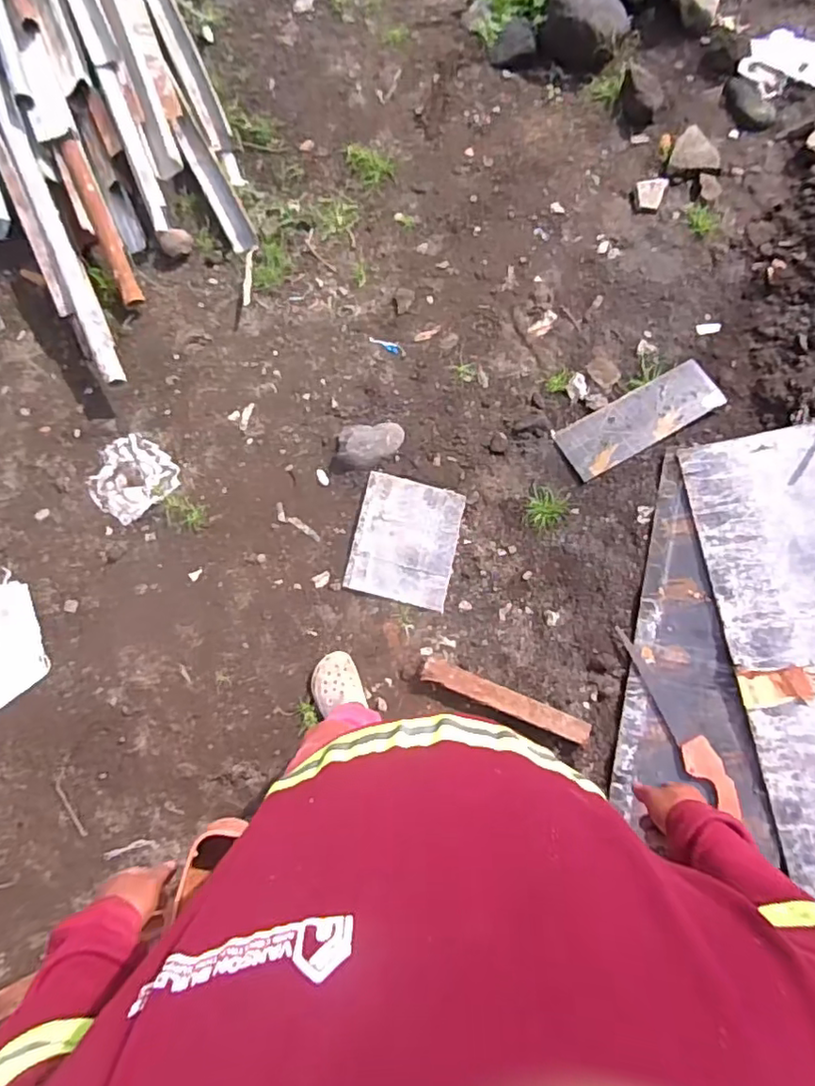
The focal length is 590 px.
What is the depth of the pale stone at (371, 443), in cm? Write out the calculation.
Edge pixels: (337, 447), (404, 440)
Physical span ≈ 17.0 cm
Span in pixels = √((404 − 337)² + (447 − 440)²) = 67 px
Distance = focal length × physical span / span in pixels = 590 × 17.0 / 67 = 149.7 cm
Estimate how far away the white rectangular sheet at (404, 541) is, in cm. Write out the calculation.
Edge pixels: (420, 482), (391, 601)
Physical span ≈ 30.6 cm
Span in pixels = √((420 − 391)² + (601 − 482)²) = 122 px
Distance = focal length × physical span / span in pixels = 590 × 30.6 / 122 = 148.0 cm
